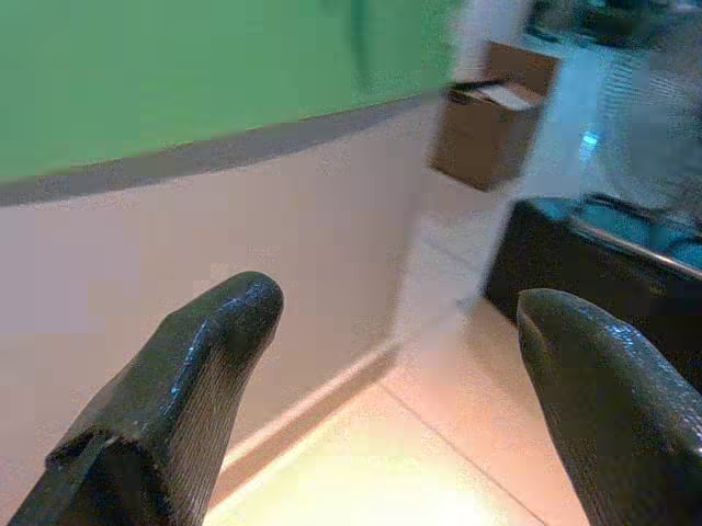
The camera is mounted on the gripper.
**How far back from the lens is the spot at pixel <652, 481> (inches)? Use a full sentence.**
As far as I can tell, the spot at pixel <652, 481> is 2.4 inches from the camera.

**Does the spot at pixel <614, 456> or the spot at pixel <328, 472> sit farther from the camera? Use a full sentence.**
Depth comparison of the spot at pixel <614, 456> and the spot at pixel <328, 472>: the farther is the spot at pixel <328, 472>.

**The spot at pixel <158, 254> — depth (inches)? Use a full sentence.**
The depth at the spot at pixel <158, 254> is 17.0 inches.

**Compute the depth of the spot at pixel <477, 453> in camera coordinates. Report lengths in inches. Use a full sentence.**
The distance between the camera and the spot at pixel <477, 453> comes out to 33.8 inches.

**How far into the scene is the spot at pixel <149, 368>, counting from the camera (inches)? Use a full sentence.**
The spot at pixel <149, 368> appears at a camera distance of 2.6 inches.

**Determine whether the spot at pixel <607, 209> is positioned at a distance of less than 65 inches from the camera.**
Yes

